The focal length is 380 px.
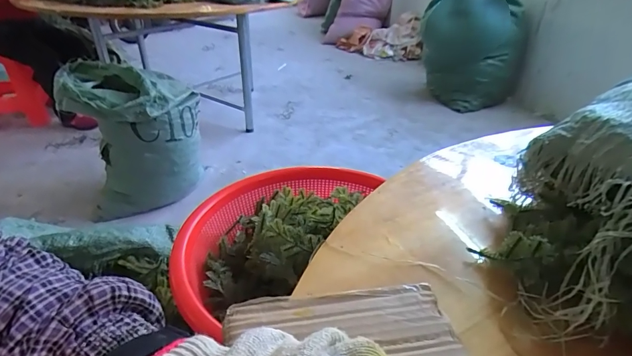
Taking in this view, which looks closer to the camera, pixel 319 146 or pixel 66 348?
pixel 66 348

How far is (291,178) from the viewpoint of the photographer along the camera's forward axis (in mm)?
748

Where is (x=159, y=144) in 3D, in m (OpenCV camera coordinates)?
(-0.568, -0.123, 1.389)

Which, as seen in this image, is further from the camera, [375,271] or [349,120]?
[349,120]

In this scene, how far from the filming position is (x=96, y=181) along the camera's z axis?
6.383 feet

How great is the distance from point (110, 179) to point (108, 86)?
1.160 ft

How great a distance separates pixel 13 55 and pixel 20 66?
0.197 feet

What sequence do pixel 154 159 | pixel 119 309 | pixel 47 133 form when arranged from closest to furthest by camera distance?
1. pixel 119 309
2. pixel 154 159
3. pixel 47 133

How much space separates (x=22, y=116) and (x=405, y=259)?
2368mm

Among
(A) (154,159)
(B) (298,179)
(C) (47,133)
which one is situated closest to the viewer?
(B) (298,179)

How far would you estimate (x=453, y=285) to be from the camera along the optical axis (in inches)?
13.45

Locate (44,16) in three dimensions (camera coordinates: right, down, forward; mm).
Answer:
(-1608, -958, 2263)

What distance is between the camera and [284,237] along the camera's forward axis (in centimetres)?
53.2

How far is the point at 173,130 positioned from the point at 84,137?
901 millimetres

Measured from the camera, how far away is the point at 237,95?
2.565 meters

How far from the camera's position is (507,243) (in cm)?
34.1

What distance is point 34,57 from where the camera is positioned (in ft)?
6.179

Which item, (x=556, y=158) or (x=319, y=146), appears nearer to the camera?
(x=556, y=158)

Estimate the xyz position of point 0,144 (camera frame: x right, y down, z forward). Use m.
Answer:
(-1.632, -0.171, 1.975)

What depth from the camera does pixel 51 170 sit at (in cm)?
194.6

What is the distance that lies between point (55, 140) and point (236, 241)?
1.807m

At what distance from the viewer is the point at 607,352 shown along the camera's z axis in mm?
282
